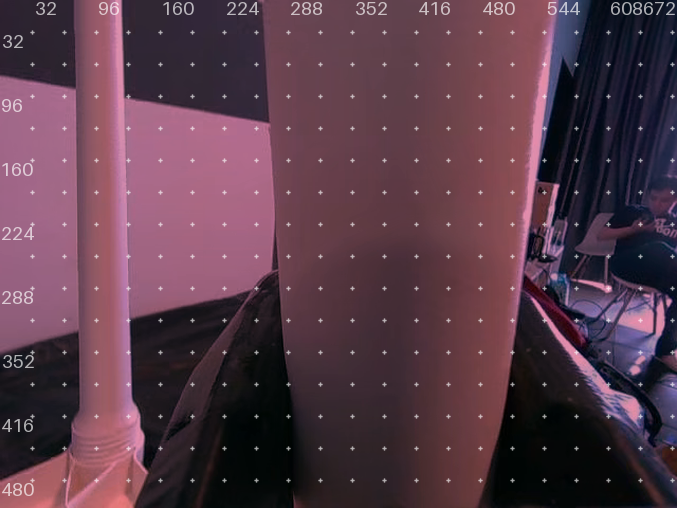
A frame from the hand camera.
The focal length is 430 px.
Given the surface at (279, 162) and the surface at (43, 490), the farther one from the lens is the surface at (43, 490).
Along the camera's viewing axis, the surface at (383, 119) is 5.3 cm out.
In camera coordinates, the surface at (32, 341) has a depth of 55.9 cm.
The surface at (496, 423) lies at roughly 6.0 cm from the camera.
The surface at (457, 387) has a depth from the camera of 5.6 cm.
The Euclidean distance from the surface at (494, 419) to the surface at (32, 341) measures 66.3 cm.
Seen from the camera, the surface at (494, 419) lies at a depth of 6.0 cm.
